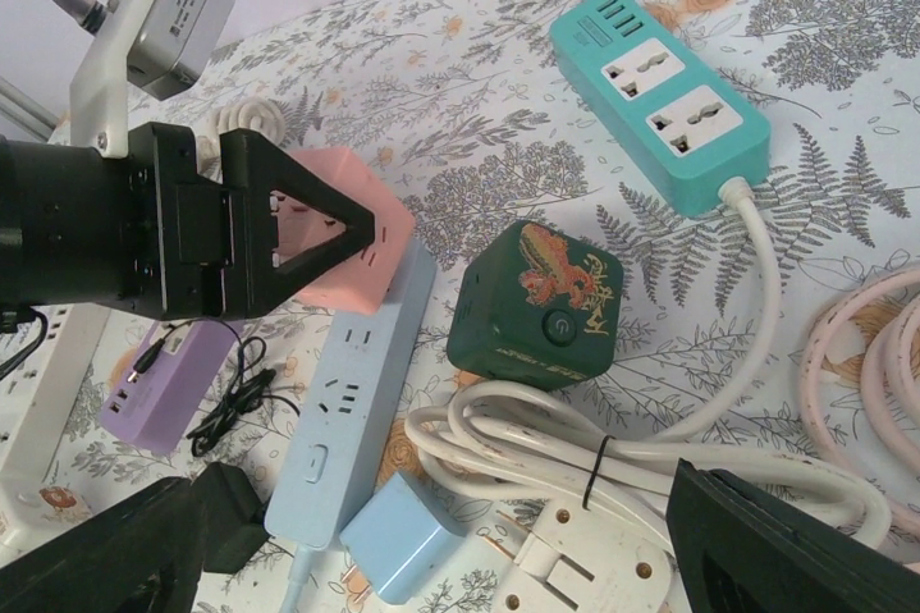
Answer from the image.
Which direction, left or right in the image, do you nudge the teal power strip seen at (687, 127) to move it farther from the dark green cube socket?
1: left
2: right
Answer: 2
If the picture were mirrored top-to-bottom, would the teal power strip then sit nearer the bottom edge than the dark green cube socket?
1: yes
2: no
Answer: 1
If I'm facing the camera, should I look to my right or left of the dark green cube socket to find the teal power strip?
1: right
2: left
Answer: 2
